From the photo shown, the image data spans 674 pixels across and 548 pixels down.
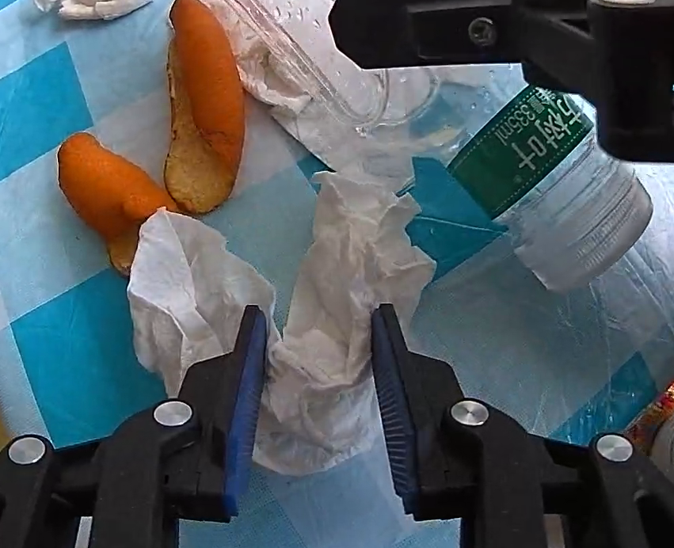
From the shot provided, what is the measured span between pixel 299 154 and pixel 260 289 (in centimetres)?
5.1

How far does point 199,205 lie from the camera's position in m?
0.143

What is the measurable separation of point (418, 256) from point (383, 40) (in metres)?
0.059

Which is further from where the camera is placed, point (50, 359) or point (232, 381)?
point (50, 359)

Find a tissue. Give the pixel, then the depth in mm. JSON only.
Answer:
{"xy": [316, 317], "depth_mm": 124}

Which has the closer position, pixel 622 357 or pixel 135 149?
pixel 622 357

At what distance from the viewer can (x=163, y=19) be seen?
0.566ft

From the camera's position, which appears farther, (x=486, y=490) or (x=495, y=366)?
(x=495, y=366)

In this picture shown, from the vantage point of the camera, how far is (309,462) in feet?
0.389

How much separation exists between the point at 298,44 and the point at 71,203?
9.0cm

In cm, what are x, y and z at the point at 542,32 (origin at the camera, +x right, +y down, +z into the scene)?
(3.1, -3.5, 6.2)

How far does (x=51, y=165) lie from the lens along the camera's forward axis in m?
0.154

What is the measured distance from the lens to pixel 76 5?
16.7cm

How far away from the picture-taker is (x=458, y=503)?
2.80 inches

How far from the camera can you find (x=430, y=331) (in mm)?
136

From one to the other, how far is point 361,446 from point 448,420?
50mm

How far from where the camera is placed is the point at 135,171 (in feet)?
0.439

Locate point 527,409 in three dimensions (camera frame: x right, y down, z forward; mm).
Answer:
(54, 39, 127)
